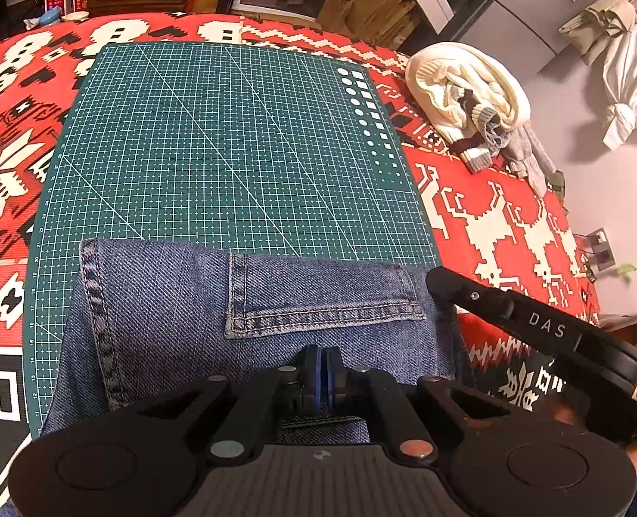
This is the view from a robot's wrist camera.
The spot at column 336, row 121 has a depth from the camera of 27 centimeters.
The z-distance from the camera to the spot at column 342, row 222 is 23 centimeters.
The estimated depth of the spot at column 243, row 154 from the camera is 22 centimeters.
From the viewpoint, the spot at column 579, row 151 is farther than the spot at column 149, row 248 by approximately 94 centimeters.
Judging by eye, the spot at column 429, row 72 is 30 centimeters from the camera.
The spot at column 522, row 282 lies at roughly 29 centimeters from the camera.
